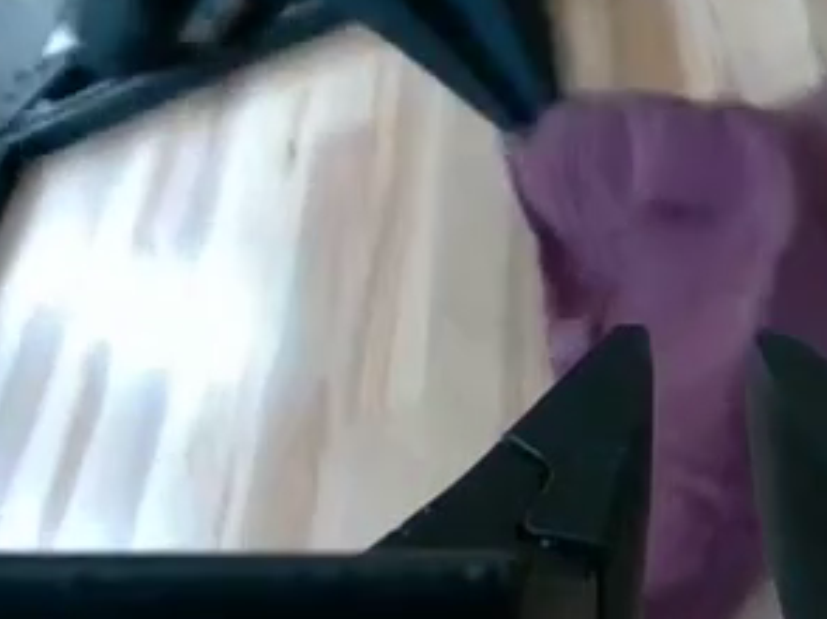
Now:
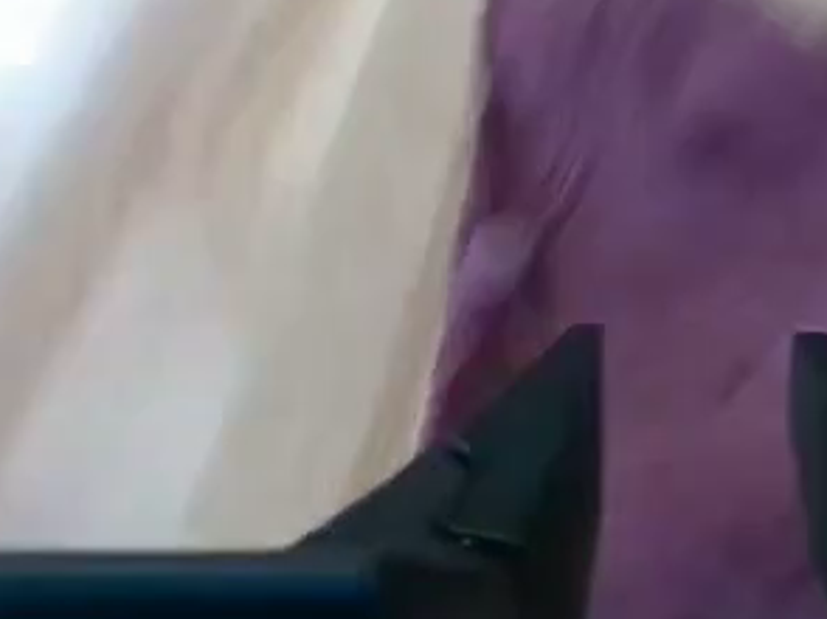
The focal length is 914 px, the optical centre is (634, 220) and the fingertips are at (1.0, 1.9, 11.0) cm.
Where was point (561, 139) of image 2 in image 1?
[584, 249]
